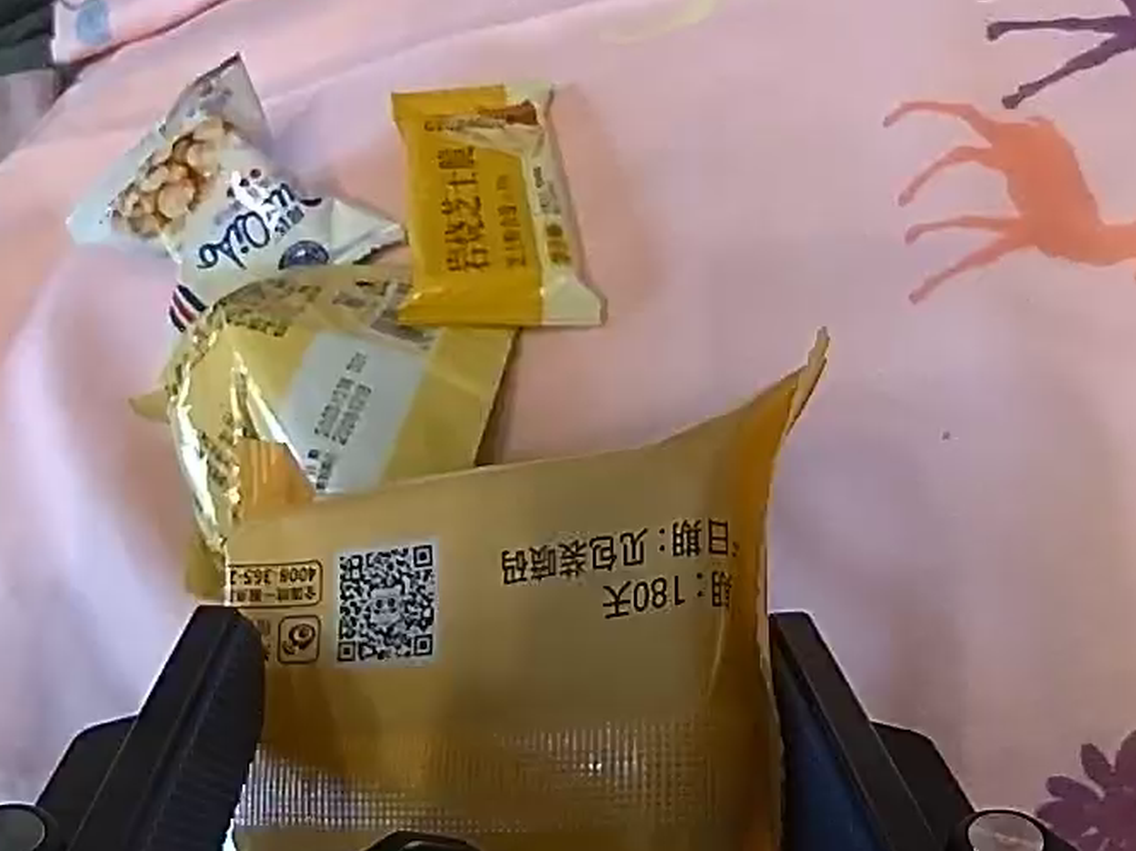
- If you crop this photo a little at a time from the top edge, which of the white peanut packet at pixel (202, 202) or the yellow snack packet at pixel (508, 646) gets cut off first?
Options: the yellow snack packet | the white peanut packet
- the white peanut packet
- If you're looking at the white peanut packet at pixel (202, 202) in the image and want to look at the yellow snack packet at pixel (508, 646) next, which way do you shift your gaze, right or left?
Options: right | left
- right
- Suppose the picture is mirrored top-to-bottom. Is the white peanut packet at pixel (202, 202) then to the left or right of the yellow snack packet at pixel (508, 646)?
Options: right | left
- left
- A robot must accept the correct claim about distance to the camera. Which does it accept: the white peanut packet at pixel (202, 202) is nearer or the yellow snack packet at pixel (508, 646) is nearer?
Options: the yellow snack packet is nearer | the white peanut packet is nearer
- the yellow snack packet is nearer
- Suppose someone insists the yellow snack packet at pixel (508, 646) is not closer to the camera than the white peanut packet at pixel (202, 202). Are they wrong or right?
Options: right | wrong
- wrong
